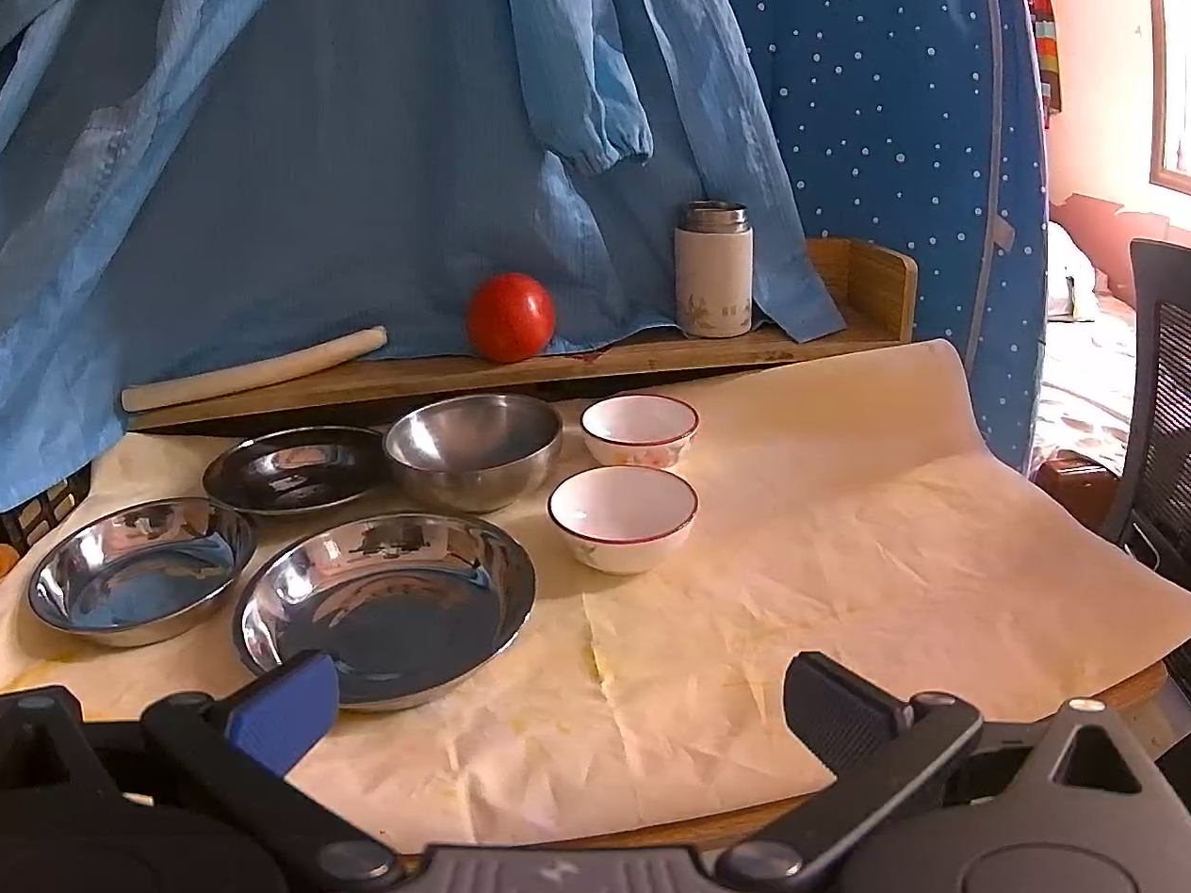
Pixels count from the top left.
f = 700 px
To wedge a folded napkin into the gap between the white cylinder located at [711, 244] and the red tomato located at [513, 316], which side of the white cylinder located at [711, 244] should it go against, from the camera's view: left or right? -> Left.
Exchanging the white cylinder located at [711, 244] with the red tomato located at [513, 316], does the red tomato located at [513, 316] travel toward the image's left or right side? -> Right.
